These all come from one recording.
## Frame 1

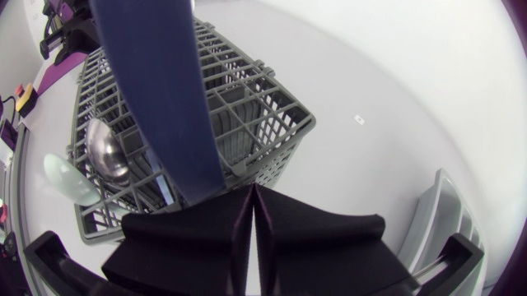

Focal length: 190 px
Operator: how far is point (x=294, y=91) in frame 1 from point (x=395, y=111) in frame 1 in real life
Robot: Roughly 23.7cm.
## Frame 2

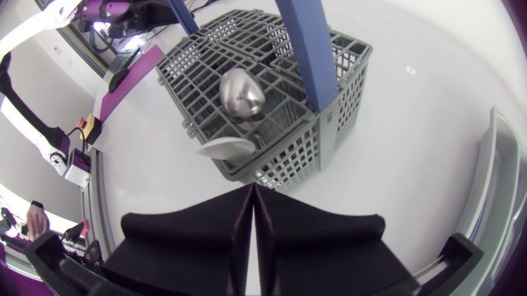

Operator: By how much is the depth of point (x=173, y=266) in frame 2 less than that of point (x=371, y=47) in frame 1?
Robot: 38.2cm.
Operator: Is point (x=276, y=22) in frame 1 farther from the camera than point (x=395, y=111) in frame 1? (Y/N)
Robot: Y.
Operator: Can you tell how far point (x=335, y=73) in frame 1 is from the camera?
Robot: Roughly 36.0cm.
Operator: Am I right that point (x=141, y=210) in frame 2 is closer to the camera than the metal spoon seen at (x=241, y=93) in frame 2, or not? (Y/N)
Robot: N.
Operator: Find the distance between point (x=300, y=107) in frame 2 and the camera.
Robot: Roughly 10.4cm.
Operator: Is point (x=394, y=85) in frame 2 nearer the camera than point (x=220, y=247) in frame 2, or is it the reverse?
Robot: Point (x=220, y=247) in frame 2.
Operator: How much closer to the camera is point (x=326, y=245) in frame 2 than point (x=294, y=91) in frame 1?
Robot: 26.5cm.
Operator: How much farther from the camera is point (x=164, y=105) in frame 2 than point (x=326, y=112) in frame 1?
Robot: 9.1cm.
